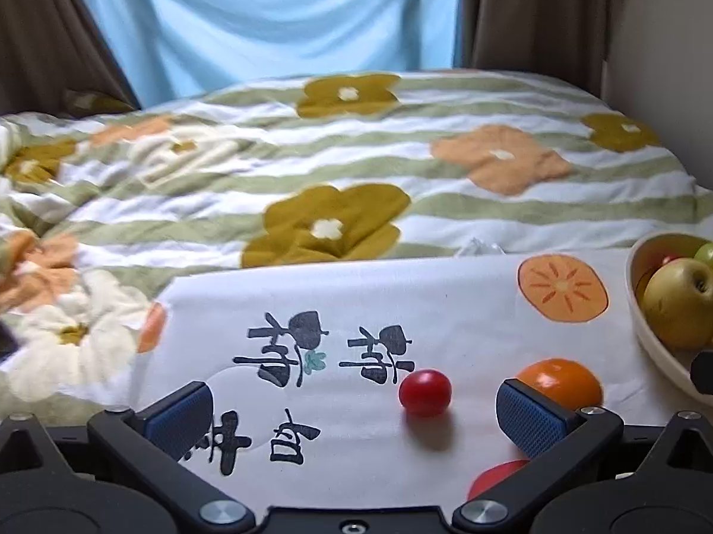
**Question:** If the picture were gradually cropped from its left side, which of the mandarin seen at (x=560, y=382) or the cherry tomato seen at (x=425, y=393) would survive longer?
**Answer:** the mandarin

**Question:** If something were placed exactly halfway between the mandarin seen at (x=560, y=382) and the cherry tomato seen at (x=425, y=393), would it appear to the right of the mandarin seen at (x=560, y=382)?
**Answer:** no

